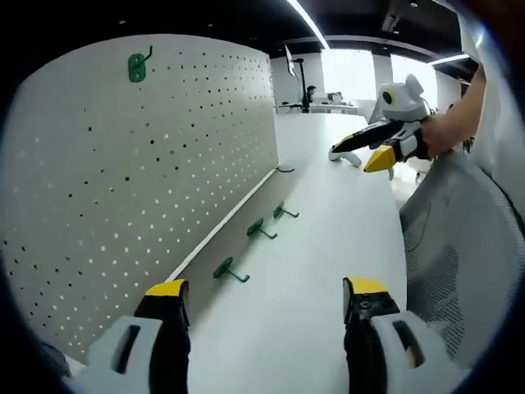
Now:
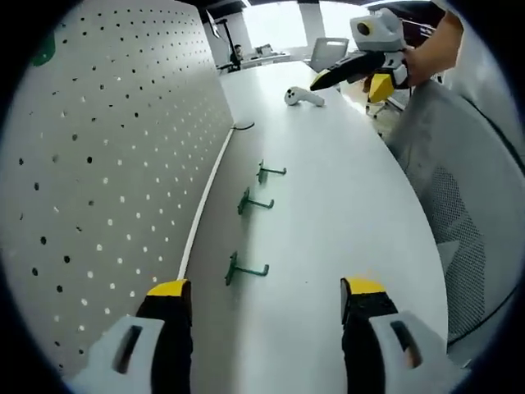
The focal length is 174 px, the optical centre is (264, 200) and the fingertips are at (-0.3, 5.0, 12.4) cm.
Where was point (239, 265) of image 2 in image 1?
[230, 268]
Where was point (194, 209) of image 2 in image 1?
[209, 229]
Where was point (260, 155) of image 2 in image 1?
[286, 197]
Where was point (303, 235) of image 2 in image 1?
[287, 266]
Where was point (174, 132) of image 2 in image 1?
[221, 160]
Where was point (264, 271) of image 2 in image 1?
[244, 279]
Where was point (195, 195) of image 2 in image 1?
[215, 218]
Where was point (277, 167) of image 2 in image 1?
[293, 211]
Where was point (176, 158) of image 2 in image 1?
[216, 179]
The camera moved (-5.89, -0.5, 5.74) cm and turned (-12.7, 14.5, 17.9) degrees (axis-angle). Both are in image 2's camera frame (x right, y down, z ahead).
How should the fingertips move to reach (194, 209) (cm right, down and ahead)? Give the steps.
Same point in image 1: (209, 229)
Lens distortion: too large to triangulate
Depth by eye ≈ 25.3 cm
Right of the camera ≈ -10.8 cm
Down from the camera ≈ 1.5 cm
Offset = (right, down, depth) − fingertips = (-10.8, 1.5, 25.3) − (-0.3, 5.0, 12.4) = (-10.5, -3.5, 12.9) cm
Is that point where the fingertips would close? no
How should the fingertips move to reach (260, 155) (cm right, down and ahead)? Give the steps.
Same point in image 1: (286, 197)
Lens distortion: small
Without the rotation = (286, 197) rotated by (12.7, -14.5, -17.9) degrees = (234, 158)
Shift in x = 234 − 260 = -26 px
Pixels from centre = 234 − 264 = -30 px
Depth = (focal length × move right − pixels from centre × move ahead) / shift = (174 × (-5.89) − (-30) × 5.74) / (-26) = (-1024.86 − (-172.2)) / (-26) = -852.66 / (-26) = 32.8 cm
Right of the camera ≈ -0.8 cm
Down from the camera ≈ -8.7 cm
Offset = (right, down, depth) − fingertips = (-0.8, -8.7, 32.8) − (-0.3, 5.0, 12.4) = (-0.5, -13.7, 20.4) cm
Is that point where the fingertips would close? no
